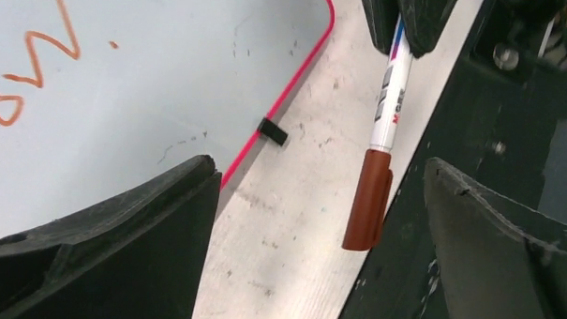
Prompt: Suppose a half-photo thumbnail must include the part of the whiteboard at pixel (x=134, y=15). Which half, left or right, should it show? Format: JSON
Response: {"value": "left"}

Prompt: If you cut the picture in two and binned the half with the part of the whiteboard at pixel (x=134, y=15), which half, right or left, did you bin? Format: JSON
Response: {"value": "left"}

